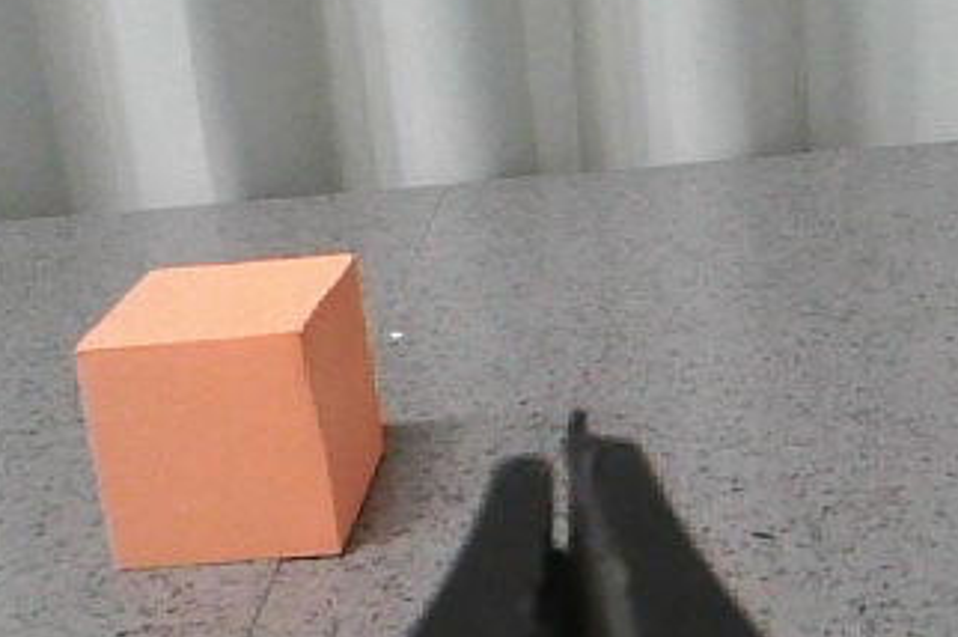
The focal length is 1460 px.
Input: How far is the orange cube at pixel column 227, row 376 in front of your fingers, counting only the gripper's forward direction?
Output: 23.0 cm
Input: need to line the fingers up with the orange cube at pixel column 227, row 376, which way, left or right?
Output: left
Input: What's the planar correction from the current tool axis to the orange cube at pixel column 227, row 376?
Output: left 8.5 cm and down 11.2 cm
